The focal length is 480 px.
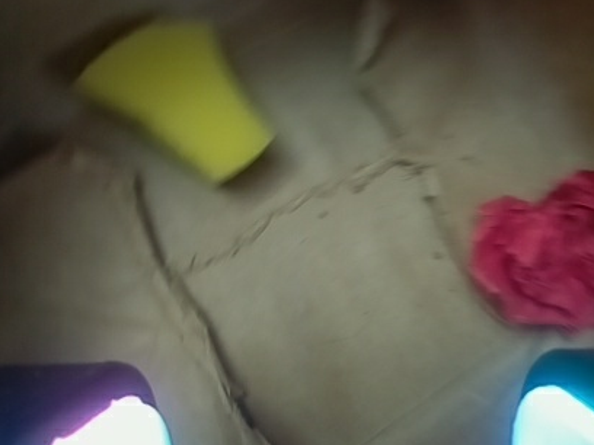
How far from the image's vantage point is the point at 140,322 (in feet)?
0.59

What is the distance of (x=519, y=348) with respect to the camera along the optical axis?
188mm

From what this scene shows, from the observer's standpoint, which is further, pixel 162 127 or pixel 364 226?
pixel 364 226

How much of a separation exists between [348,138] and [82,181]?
103 mm

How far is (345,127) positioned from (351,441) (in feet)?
0.40

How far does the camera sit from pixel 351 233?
0.19 m

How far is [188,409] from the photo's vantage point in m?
0.18

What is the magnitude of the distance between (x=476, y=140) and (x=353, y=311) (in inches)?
3.30

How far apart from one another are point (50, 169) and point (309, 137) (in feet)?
0.33

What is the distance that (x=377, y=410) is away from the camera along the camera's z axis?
0.18 meters

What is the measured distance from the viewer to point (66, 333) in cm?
17.9

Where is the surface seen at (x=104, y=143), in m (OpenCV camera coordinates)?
(-0.075, -0.031, 0.188)

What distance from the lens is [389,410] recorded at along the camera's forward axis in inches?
7.16

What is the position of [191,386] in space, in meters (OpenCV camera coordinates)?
(-0.039, 0.061, 0.179)

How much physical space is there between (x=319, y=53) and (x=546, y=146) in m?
0.10

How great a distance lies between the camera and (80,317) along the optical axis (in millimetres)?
180

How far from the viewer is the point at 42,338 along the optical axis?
178mm

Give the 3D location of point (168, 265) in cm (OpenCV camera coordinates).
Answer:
(-4.9, 1.6, 18.4)

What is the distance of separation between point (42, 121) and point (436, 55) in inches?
6.02
